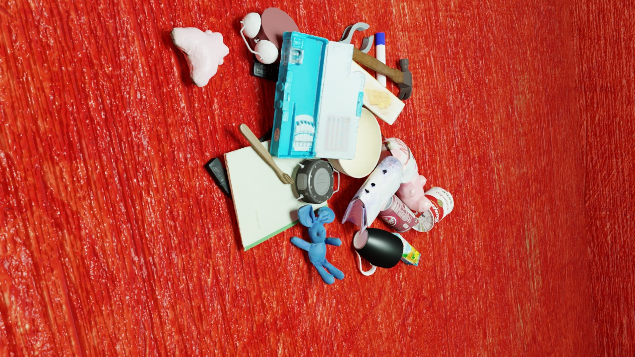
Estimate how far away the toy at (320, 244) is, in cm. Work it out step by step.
Edge pixels: (307, 204), (327, 284)
True span ≈ 16.9 cm
Span in the image = √((327 - 307)² + (284 - 204)²) = 82 px
Focal length ≈ 460 px
Distance = focal length · true span / span in the image = 460 · 16.9 / 82 = 94.8 cm
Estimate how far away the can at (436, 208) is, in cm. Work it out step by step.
Edge pixels: (443, 188), (424, 232)
True span ≈ 12.9 cm
Span in the image = √((443 - 424)² + (232 - 188)²) = 48 px
Distance = focal length · true span / span in the image = 460 · 12.9 / 48 = 123.6 cm
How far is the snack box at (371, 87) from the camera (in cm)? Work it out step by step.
Edge pixels: (330, 41), (396, 118)
True span ≈ 21.9 cm
Span in the image = √((396 - 330)² + (118 - 41)²) = 101 px
Distance = focal length · true span / span in the image = 460 · 21.9 / 101 = 99.7 cm
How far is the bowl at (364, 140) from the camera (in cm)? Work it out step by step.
Edge pixels: (374, 116), (337, 170)
True span ≈ 14.4 cm
Span in the image = √((374 - 337)² + (170 - 116)²) = 65 px
Distance = focal length · true span / span in the image = 460 · 14.4 / 65 = 101.9 cm
